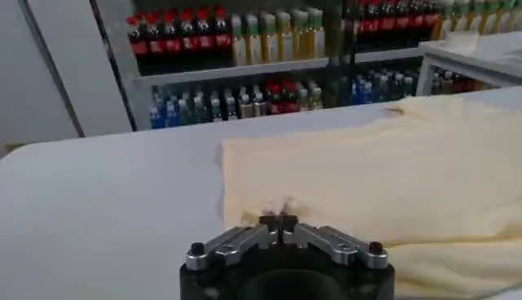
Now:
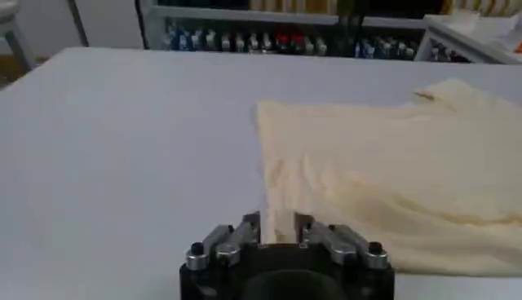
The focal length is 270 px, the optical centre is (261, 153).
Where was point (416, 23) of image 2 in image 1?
[412, 51]
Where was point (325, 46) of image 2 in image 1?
[319, 89]
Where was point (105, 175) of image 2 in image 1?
out of view
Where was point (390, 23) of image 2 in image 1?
[382, 56]
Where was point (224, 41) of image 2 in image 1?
[214, 100]
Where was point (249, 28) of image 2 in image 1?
[238, 83]
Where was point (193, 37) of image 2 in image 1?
[181, 101]
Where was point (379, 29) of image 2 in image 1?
[374, 63]
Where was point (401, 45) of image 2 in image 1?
[398, 75]
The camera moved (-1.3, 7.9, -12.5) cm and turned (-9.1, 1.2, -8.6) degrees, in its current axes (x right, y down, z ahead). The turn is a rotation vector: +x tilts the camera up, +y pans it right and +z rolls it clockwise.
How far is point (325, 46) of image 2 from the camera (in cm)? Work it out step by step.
Match in image 1: (319, 89)
Lens distortion: small
Corrected for the turn = (319, 89) rotated by (9.1, -1.2, 8.6) degrees = (328, 52)
Shift in y = 52 − 46 = 6 px, too small to triangulate
Depth ≈ 140.2 cm
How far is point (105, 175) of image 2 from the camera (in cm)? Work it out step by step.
Match in image 1: out of view, so can't triangulate
Depth ≈ 31.7 cm
